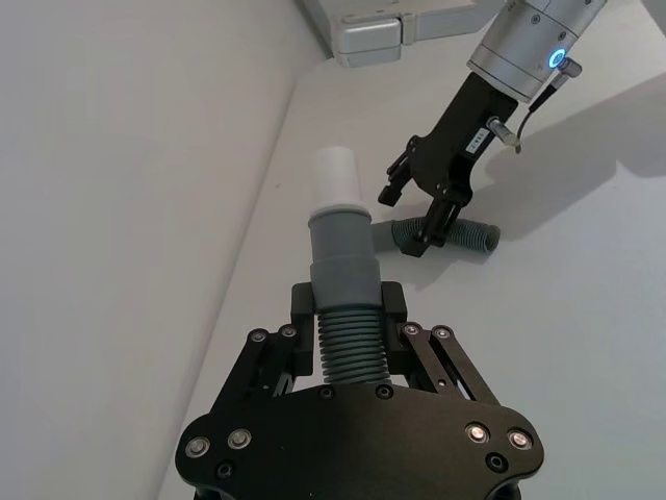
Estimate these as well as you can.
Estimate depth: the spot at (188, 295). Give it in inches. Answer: 18.0 inches
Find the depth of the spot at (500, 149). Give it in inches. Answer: 16.3 inches
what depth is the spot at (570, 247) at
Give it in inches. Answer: 12.4 inches
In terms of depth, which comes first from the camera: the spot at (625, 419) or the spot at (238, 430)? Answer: the spot at (238, 430)
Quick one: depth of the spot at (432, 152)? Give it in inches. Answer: 13.1 inches
